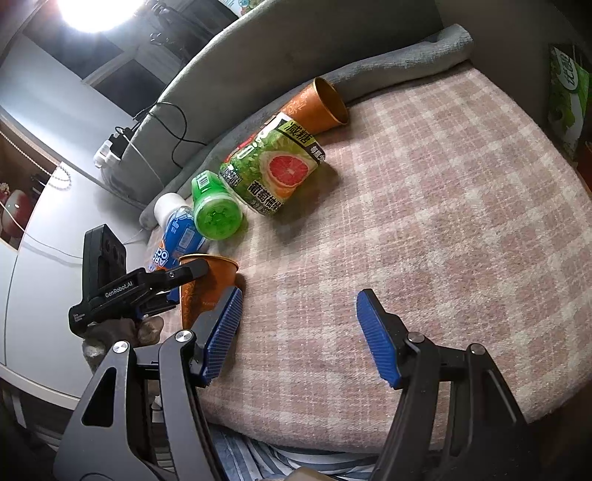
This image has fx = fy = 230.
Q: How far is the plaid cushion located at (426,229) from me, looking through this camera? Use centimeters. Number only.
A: 15.7
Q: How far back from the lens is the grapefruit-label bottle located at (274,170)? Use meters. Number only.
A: 0.214
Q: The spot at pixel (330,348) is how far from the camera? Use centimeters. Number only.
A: 16.2
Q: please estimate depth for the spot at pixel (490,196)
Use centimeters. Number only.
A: 13.0
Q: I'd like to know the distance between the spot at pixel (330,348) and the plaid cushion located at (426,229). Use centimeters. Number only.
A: 11.8
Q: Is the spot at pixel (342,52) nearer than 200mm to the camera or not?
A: nope
